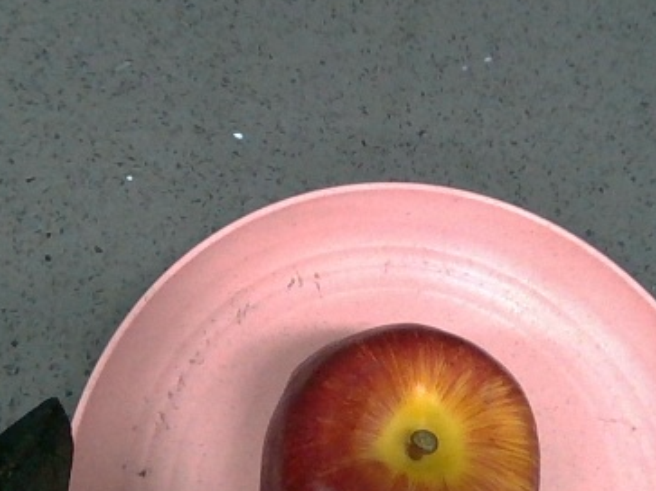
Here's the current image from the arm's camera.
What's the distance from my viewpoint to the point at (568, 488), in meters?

The depth is 0.248 m.

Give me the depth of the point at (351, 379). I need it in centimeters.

Close to 18.2 cm.

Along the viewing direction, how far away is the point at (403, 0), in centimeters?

I'd estimate 35.4 cm.

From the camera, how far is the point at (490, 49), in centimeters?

Around 34.9 cm.

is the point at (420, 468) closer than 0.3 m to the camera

yes

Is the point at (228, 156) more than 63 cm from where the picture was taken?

no

